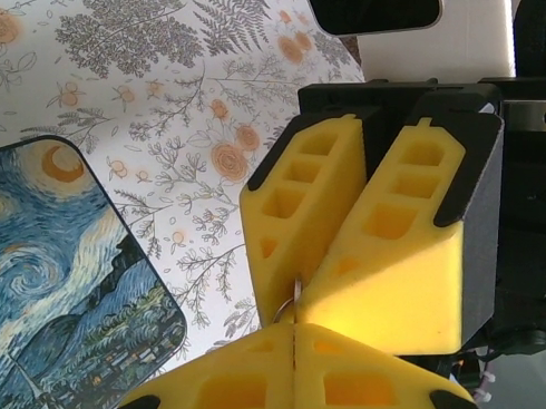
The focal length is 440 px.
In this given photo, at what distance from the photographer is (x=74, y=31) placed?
1.124 feet

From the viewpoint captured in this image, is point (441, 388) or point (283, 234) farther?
point (283, 234)

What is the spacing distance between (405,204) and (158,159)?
282 millimetres

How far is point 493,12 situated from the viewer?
12.4 centimetres

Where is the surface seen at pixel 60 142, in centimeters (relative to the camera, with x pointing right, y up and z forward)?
(-10.9, 3.2, 22.3)

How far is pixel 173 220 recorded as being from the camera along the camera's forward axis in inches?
13.35

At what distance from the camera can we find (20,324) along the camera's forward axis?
0.604ft

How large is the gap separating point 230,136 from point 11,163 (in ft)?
0.751

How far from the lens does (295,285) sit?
0.342 feet

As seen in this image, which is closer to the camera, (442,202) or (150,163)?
(442,202)

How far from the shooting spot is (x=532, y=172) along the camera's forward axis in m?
0.129

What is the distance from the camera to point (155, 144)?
35.4 cm

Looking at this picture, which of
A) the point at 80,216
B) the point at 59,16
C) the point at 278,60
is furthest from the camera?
the point at 278,60

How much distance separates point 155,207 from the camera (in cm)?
33.3

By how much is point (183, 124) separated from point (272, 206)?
283 mm

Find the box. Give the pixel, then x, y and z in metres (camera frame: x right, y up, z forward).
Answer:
(26, 284), at (-0.107, -0.035, 0.191)

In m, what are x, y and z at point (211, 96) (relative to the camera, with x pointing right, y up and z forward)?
(-0.059, 0.104, 0.416)

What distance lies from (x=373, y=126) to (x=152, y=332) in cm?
15.3
